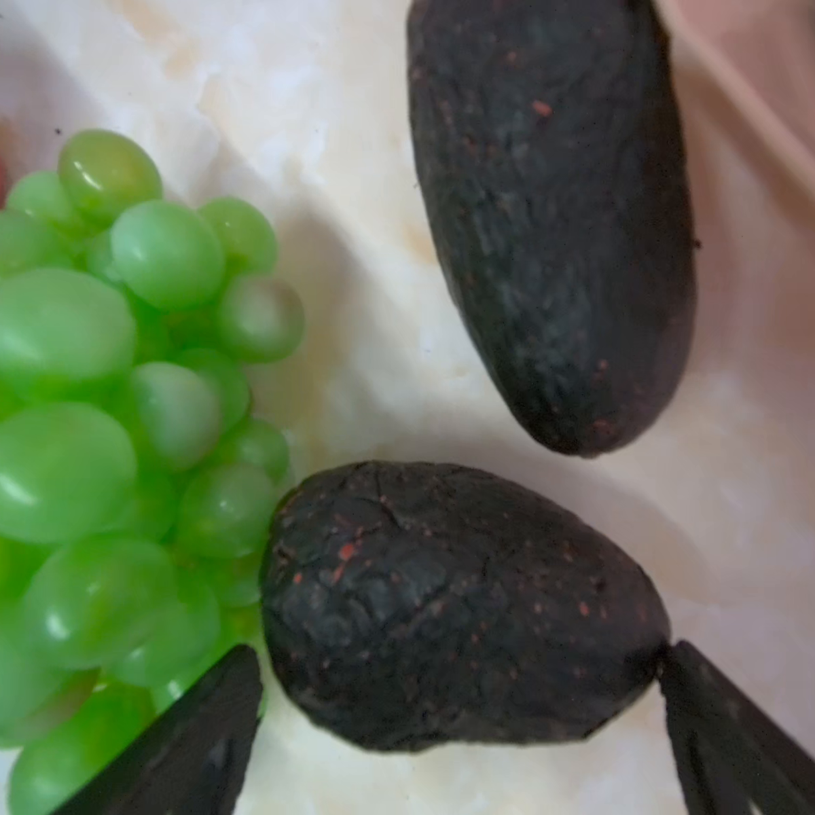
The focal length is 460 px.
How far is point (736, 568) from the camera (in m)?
0.124
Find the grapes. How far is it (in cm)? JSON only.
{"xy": [54, 459], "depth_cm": 6.5}
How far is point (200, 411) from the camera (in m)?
0.086
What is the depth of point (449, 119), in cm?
7.6
